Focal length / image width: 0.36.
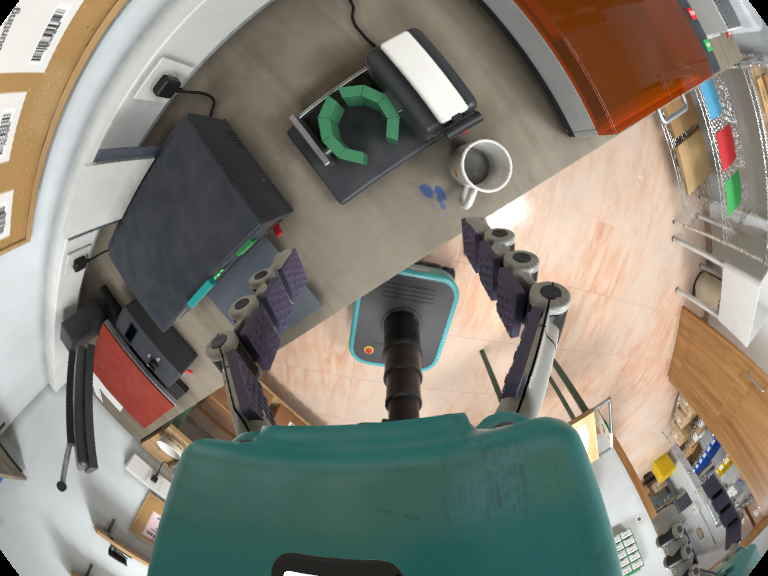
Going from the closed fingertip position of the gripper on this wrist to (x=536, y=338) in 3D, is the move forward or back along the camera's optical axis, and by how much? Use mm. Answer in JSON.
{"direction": "back", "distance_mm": 79}

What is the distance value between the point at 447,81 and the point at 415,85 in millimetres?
42

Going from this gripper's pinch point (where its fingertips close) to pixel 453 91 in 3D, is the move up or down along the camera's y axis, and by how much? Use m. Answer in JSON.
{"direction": "up", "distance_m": 0.233}

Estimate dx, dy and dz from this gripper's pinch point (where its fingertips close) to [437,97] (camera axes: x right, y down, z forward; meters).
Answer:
(0.070, -0.224, 0.143)

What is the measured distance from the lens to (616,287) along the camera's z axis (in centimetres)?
144.1

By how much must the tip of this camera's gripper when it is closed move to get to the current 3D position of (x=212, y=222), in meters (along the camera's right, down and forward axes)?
(-0.257, -0.083, 0.212)

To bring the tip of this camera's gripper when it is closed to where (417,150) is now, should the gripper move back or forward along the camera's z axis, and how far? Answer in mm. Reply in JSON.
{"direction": "forward", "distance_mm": 267}

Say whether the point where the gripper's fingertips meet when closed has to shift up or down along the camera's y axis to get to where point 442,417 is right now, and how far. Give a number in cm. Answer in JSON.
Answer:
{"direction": "down", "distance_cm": 4.1}

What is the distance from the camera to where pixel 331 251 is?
522 millimetres

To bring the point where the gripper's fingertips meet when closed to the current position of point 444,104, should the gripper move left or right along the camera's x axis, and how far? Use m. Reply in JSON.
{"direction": "right", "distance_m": 0.079}

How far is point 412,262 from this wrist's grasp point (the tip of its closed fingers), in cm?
38.2

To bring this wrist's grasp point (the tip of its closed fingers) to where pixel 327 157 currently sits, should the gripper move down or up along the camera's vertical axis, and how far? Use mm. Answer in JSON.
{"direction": "up", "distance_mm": 180}

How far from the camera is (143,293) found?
419 mm

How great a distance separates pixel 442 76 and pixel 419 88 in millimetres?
35

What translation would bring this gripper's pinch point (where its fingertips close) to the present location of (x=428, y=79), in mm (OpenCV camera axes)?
(58, -247, 133)

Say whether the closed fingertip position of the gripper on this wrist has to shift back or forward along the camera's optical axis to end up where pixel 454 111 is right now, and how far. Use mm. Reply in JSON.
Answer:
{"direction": "forward", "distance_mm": 149}

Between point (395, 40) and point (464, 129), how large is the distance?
0.501 ft

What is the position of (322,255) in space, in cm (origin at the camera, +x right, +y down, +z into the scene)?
(-11.8, -6.2, 52.6)

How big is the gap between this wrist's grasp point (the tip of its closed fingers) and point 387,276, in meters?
0.390

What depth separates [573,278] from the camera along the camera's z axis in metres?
1.436
